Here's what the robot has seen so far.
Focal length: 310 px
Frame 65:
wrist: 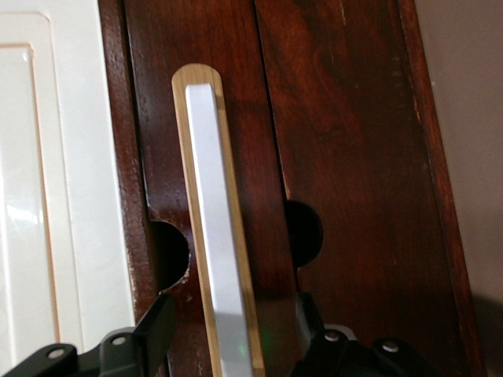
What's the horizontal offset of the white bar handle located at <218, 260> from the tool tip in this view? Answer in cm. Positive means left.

+0.5

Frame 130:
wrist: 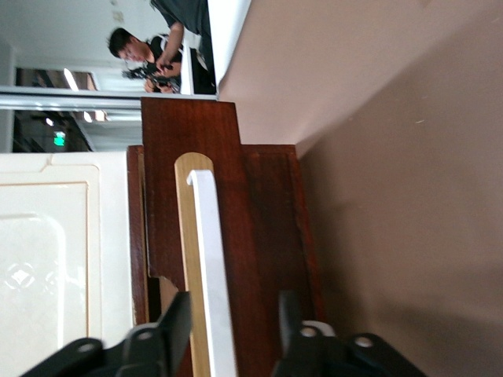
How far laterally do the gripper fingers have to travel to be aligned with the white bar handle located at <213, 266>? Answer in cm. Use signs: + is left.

+1.0

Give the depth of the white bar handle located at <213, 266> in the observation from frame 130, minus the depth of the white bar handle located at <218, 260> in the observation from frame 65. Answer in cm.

2.4

